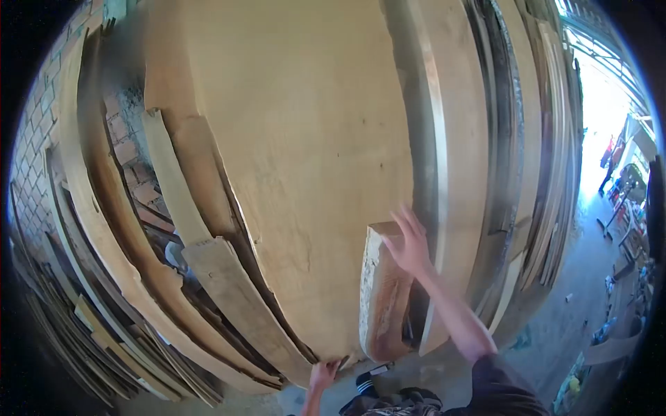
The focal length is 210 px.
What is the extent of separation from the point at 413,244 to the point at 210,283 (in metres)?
0.608

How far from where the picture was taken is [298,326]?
749 millimetres

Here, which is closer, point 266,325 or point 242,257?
point 242,257

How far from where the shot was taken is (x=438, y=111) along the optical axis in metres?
0.491

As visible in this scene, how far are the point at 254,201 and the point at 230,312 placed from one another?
0.459 meters

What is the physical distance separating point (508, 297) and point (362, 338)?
0.963 metres

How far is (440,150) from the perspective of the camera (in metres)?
0.550

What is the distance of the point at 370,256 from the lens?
0.618 m

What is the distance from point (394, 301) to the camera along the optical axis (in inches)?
29.43

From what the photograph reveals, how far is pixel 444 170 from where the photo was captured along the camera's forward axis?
568mm

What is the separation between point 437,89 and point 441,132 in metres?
0.121

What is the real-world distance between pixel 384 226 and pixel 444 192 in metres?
0.214

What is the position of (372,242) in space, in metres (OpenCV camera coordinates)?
(0.097, 0.089, 0.599)

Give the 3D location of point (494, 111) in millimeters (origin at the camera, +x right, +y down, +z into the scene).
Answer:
(603, -385, 595)

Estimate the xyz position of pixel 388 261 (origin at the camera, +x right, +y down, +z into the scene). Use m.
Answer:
(0.150, 0.148, 0.616)

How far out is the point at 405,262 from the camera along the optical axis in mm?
471

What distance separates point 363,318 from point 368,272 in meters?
0.281

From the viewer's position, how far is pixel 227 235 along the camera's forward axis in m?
0.599

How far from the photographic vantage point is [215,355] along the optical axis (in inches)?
29.20
